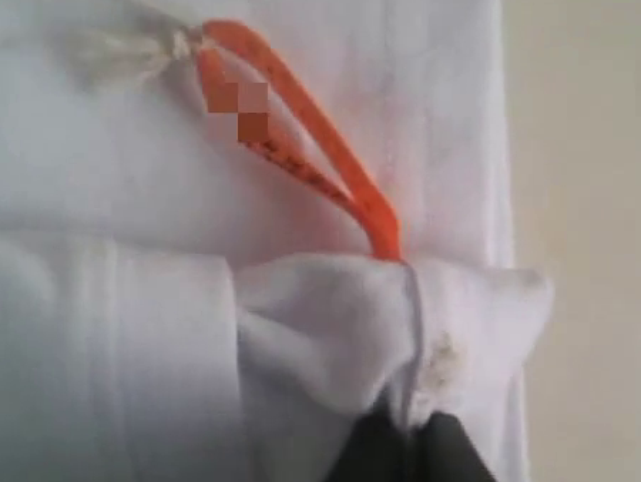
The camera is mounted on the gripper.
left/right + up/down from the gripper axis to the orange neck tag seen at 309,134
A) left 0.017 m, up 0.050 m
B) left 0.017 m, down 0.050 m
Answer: A
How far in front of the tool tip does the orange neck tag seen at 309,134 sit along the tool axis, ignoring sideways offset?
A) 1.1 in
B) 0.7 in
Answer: A
